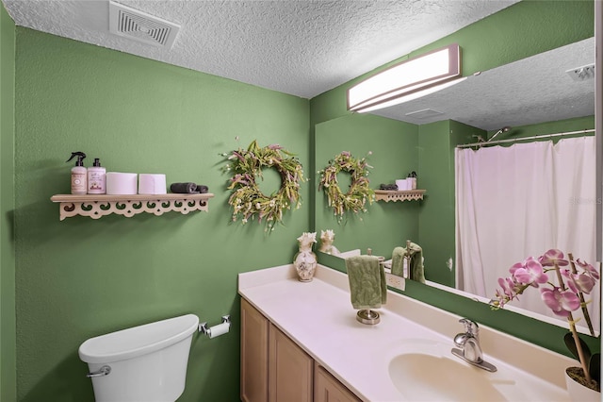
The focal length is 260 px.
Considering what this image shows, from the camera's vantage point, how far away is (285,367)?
124 cm

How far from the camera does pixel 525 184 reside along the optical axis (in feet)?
3.32

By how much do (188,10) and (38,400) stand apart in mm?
1923

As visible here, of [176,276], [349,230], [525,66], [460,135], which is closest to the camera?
[525,66]

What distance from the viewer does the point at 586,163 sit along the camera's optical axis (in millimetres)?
867

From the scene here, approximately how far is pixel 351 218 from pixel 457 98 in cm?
95

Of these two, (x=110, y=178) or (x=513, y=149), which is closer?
(x=513, y=149)

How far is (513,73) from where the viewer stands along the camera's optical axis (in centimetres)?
103

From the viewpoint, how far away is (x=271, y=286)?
5.94 ft

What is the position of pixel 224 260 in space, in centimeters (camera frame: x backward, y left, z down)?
(-170, 51, 40)

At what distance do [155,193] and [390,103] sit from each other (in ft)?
4.53

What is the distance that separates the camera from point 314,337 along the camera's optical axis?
3.80ft

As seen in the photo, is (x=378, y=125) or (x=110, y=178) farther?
(x=378, y=125)

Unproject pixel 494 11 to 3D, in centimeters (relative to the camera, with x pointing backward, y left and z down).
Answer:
(-104, -79, -77)

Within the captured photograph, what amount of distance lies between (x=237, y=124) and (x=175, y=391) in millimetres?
1579

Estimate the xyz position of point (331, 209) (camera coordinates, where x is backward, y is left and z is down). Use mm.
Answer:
(-1942, -226, 61)

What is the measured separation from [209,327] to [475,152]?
179 cm

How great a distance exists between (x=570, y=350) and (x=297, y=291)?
1.28m

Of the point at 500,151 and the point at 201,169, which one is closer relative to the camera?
the point at 500,151

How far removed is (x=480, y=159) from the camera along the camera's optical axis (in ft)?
3.74

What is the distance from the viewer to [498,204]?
42.9 inches

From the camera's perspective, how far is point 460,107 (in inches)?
47.0

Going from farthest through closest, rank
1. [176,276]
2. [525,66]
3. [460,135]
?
[176,276], [460,135], [525,66]
